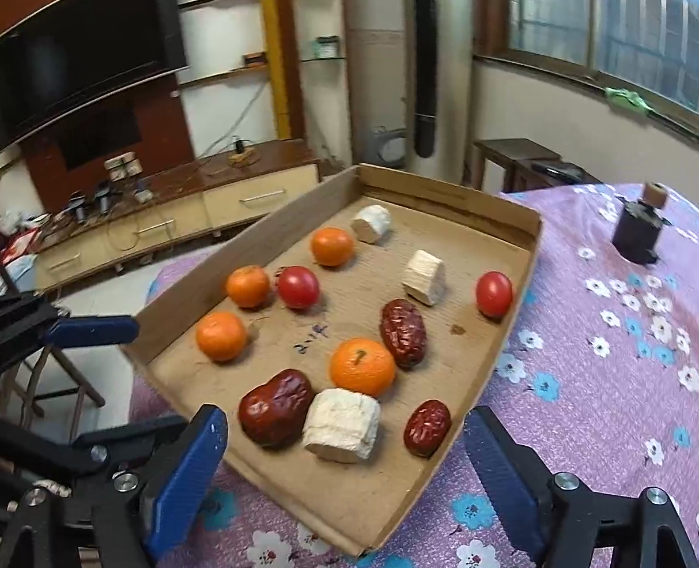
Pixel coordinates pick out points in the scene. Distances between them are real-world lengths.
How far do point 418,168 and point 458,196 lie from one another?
1.765m

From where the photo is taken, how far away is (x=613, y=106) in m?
1.015

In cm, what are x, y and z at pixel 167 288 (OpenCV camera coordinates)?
(-12.9, 0.1, 22.9)

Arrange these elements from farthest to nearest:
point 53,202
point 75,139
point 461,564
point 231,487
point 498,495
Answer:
point 53,202 > point 75,139 > point 231,487 > point 461,564 > point 498,495

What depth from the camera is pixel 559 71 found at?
1.287 metres

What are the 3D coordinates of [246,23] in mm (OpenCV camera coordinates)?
(-537, -1420, 1475)

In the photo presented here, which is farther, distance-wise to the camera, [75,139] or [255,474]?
[75,139]

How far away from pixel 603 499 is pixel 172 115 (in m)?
2.133

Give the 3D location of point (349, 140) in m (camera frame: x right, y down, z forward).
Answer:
(0.002, -0.845, 1.978)

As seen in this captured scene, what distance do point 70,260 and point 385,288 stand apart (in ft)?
6.307

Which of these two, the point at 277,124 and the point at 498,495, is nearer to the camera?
the point at 498,495

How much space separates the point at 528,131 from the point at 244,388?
6.112 feet

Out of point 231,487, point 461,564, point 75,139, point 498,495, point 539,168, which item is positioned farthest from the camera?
point 75,139

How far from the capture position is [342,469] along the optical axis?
0.167 m

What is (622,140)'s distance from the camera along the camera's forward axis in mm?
1034

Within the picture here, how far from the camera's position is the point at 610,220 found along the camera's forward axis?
376 millimetres

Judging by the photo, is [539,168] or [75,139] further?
[75,139]

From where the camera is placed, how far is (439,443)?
0.163 m

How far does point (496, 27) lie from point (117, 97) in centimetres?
211.0

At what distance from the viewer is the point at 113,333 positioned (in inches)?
6.64

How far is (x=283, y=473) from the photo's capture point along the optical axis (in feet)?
0.543

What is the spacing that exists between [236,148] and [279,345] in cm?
177.2

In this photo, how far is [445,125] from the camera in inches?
69.58
